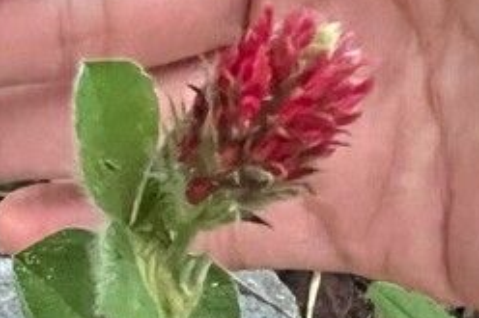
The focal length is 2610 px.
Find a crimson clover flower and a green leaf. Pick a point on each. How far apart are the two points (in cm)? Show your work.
Crimson clover flower: pixel (271, 110), depth ≈ 33.5 cm
Green leaf: pixel (114, 133), depth ≈ 33.0 cm
Offset across the image ≈ 2.0 cm
Depth offset = 33.5 - 33.0 = 0.5 cm
Total distance = sqrt(offset across the image^2 + depth offset^2) = sqrt(2.0^2 + 0.5^2) = 2.1 cm
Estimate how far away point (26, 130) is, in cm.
45.8
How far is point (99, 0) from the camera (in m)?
0.446
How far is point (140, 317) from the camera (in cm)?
32.7
